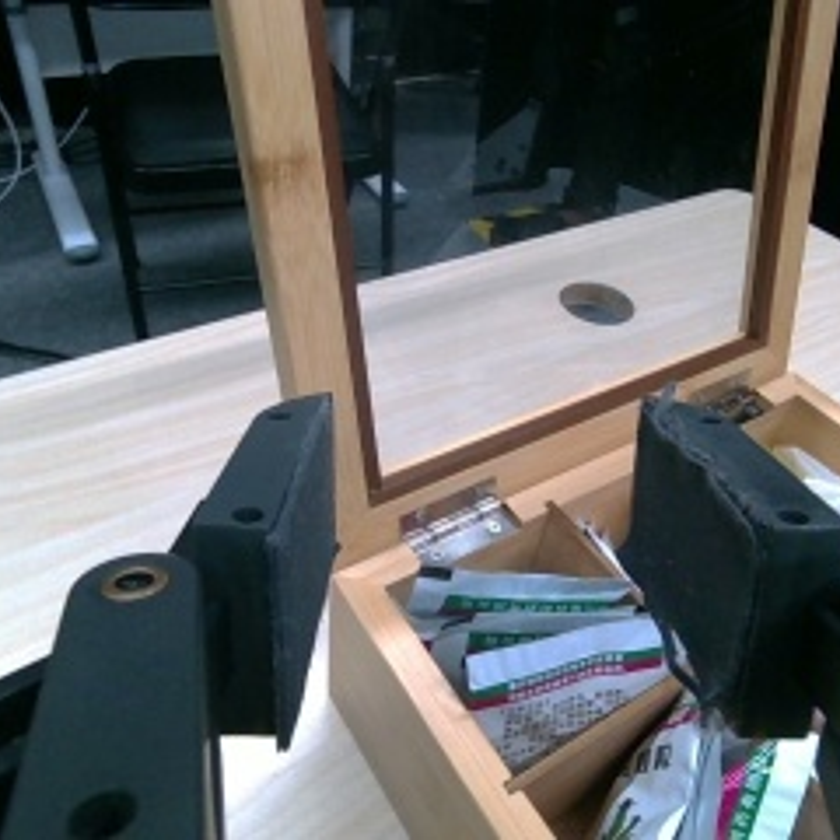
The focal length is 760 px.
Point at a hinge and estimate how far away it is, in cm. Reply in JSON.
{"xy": [467, 519], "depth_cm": 25.5}
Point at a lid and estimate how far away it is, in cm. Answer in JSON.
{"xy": [477, 369], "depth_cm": 25.2}
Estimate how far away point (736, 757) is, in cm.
20.1
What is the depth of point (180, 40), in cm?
143.4
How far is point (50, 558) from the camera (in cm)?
31.6
